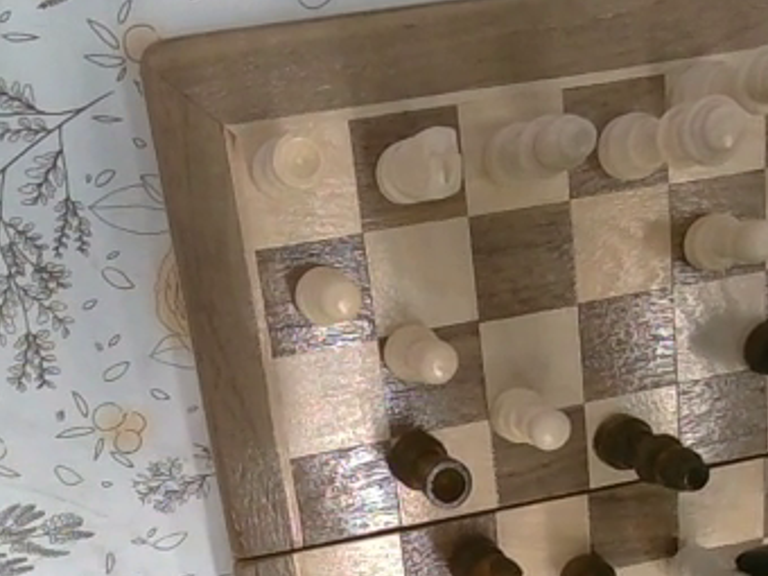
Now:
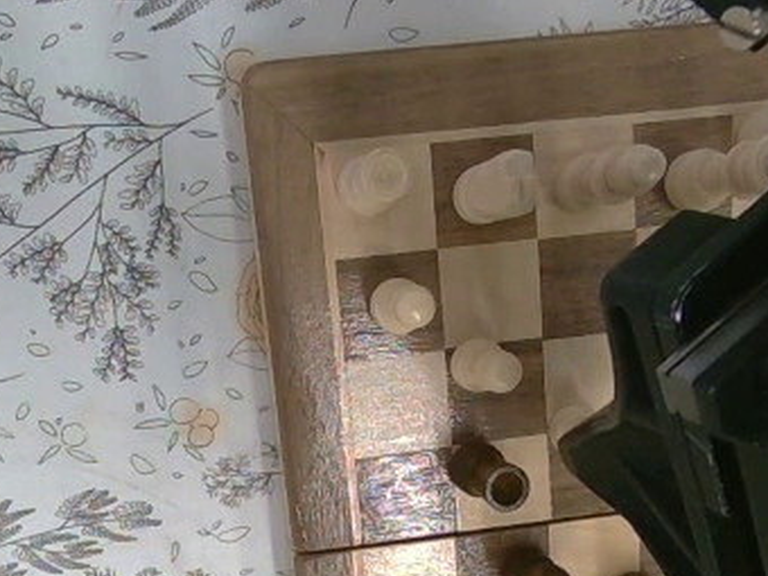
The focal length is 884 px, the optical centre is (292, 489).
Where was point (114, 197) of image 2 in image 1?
[14, 193]
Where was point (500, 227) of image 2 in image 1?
[427, 207]
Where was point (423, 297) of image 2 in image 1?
[350, 285]
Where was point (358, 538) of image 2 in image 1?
[299, 540]
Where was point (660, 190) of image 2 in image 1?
[594, 159]
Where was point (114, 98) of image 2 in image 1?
[5, 84]
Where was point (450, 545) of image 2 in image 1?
[396, 541]
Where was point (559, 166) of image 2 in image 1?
[486, 138]
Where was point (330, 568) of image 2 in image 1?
[272, 572]
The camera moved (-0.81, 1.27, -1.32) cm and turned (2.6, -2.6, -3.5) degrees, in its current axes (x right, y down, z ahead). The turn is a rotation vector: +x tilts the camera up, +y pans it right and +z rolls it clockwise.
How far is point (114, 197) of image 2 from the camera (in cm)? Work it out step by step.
Match in image 1: (14, 193)
Lens distortion: small
With the camera's turn undone = (14, 193) rotated by (-2.6, 2.6, 3.5) degrees = (78, 226)
Parallax in x = 78 - 114 = -36 px
Pixels from centre = 78 - 292 = -214 px
Depth = (focal length · move right - pixels from centre · move ahead) / parallax = (884 · (-0.81) - (-214) · (-1.32)) / (-36) = (-716.04 - 282.48) / (-36) = -998.52 / (-36) = 27.7 cm
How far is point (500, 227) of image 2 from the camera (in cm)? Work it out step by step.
Match in image 1: (427, 207)
Lens distortion: small
With the camera's turn undone = (427, 207) rotated by (-2.6, 2.6, 3.5) degrees = (482, 258)
Parallax in y = 258 - 227 = 31 px
Pixels from centre = 258 - 489 = -231 px
Depth = (focal length · move down - pixels from centre · move ahead) / parallax = (884 · 1.27 - (-231) · (-1.32)) / 31 = (1122.68 - 304.92) / 31 = 817.76 / 31 = 26.4 cm
